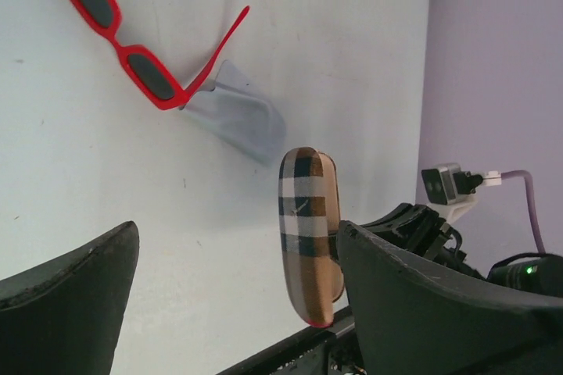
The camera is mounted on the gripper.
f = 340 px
distance camera to the brown plaid case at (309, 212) = 27.8 cm
the brown plaid case lateral position vs fingertips = right 5.8 cm
